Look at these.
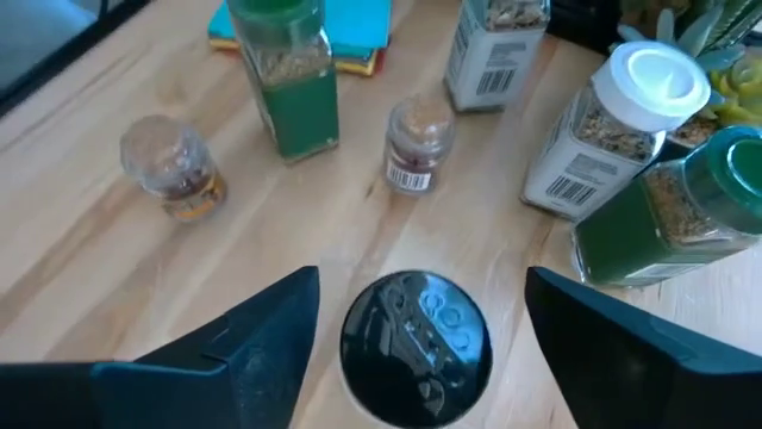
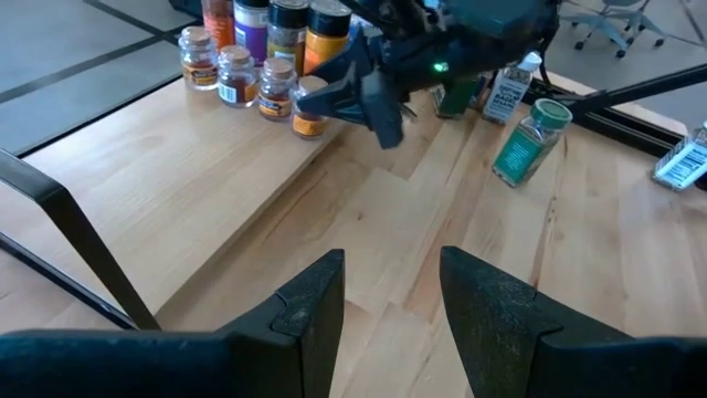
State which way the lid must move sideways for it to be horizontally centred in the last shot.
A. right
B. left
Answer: B
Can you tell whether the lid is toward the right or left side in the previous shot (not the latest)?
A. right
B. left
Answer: A
